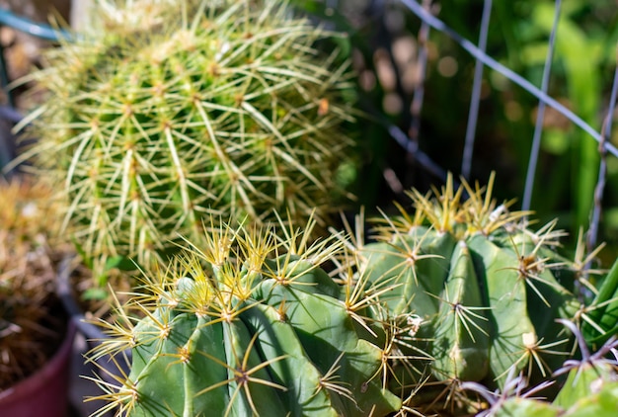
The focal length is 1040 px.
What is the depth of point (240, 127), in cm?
69.7
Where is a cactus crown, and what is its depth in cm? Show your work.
Pixel: (470, 292)
Edge pixels: (399, 206), (543, 377)
Apparent span = sqrt((543 - 399)^2 + (377 - 206)^2) = 224 px
Physical span: about 13.0 cm
Depth = focal length * physical span / apparent span = 1040 * 13.0 / 224 = 60.4 cm
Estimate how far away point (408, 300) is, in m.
0.596
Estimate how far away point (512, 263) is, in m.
0.594
